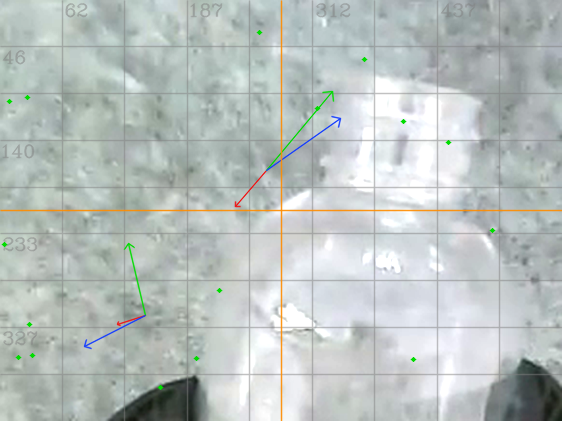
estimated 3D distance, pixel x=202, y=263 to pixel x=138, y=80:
36 mm
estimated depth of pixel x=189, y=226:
171 mm
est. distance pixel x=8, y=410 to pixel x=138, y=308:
33 mm
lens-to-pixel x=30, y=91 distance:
165 mm
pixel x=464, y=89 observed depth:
166 mm
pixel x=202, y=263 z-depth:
173 mm
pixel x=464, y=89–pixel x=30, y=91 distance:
80 mm
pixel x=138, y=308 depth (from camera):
175 mm
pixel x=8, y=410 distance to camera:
179 mm
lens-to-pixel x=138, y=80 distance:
165 mm
